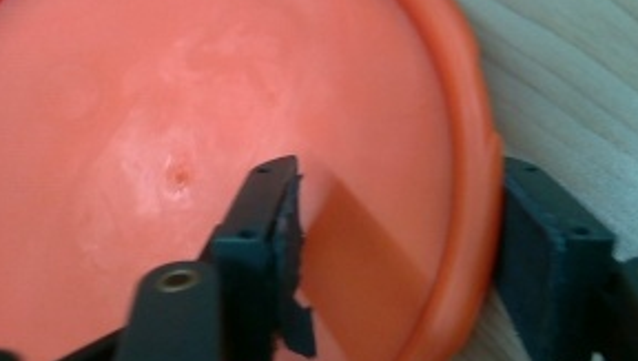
orange plate (x, y): <160, 147>
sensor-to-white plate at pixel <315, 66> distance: not in view
